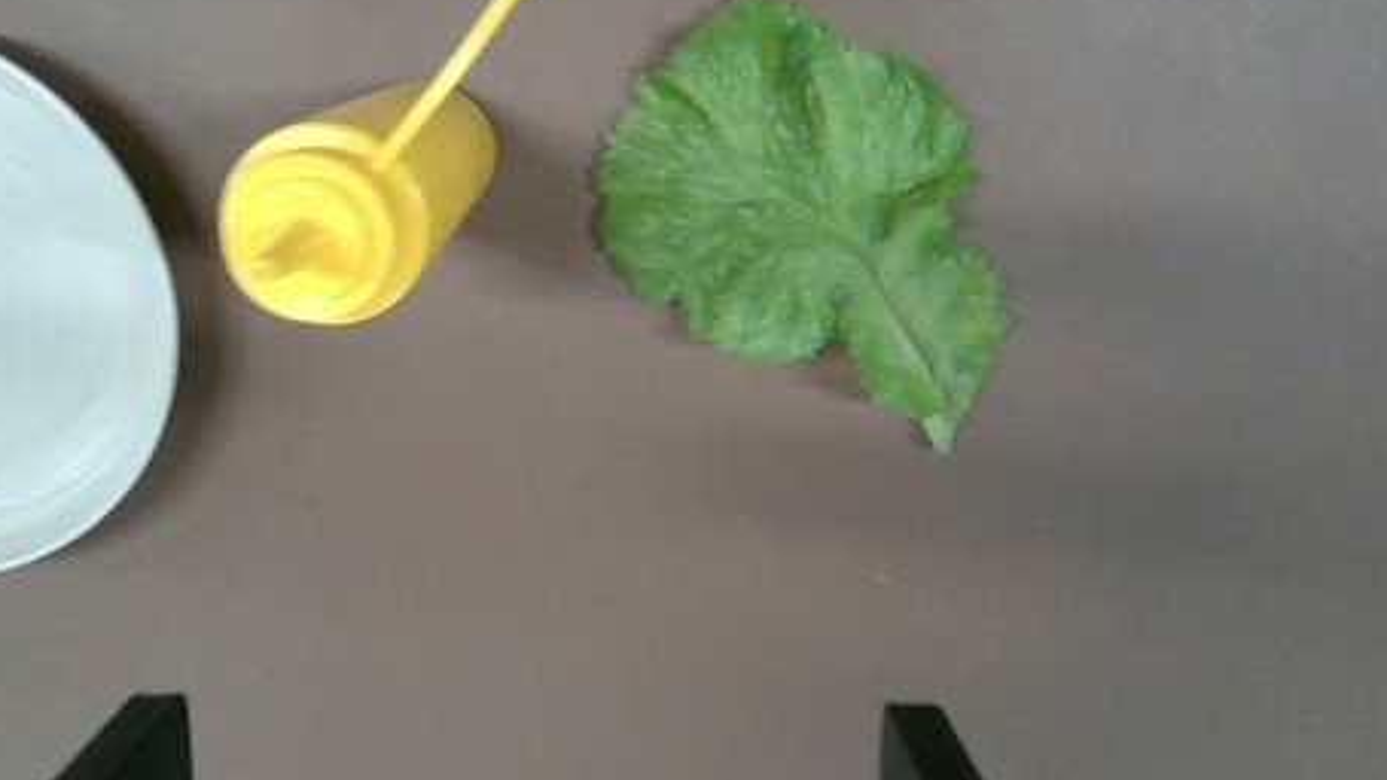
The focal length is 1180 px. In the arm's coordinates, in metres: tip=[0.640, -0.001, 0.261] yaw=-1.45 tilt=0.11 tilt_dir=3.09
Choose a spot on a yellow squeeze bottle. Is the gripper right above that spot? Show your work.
Yellow squeeze bottle: at (342, 202)
Going straight down, the gripper lands at: (598, 306)
Gap right in the image ≈ -0.050 m
Gap up in the image ≈ 0.059 m
Image right, in the arm's axes = (cos(yaw), sin(yaw)) = (cos(-1.45), sin(-1.45)) = (0.121, -0.993)
Image up, in the arm's axes = (-sin(yaw), cos(yaw)) = (0.993, 0.121)
Move = gap right × image right + gap up × image up = -0.050 × (0.121, -0.993) + 0.059 × (0.993, 0.121) = (0.053, 0.057) m
Target = tip + move = (0.640, -0.001) + (0.053, 0.057) = (0.693, 0.056) m
Length of the move = √(0.053² + 0.057²) = 0.078 m
Lined up (within 0.02 m)? 0.078 ≥ 0.02, so no
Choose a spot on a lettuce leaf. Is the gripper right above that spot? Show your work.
Lettuce leaf: at (781, 172)
Going straight down, the gripper lands at: (598, 306)
Gap right in the image ≈ 0.061 m
Gap up in the image ≈ 0.049 m
Image right, in the arm's axes = (cos(yaw), sin(yaw)) = (cos(-1.45), sin(-1.45)) = (0.121, -0.993)
Image up, in the arm's axes = (-sin(yaw), cos(yaw)) = (0.993, 0.121)
Move = gap right × image right + gap up × image up = 0.061 × (0.121, -0.993) + 0.049 × (0.993, 0.121) = (0.056, -0.055) m
Target = tip + move = (0.640, -0.001) + (0.056, -0.055) = (0.696, -0.056) m
Length of the move = √(0.056² + (-0.055)²) = 0.078 m
Lined up (within 0.02 m)? 0.078 ≥ 0.02, so no
